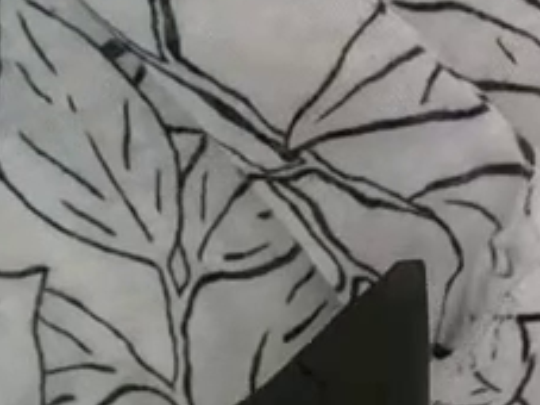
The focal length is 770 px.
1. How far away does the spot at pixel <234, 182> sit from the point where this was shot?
134mm
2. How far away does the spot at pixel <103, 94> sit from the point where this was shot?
129mm
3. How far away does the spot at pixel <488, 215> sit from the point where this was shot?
131mm
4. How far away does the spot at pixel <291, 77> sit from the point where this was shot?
122mm
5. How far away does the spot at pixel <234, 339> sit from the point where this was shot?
142mm
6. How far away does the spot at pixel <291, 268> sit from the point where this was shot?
139mm
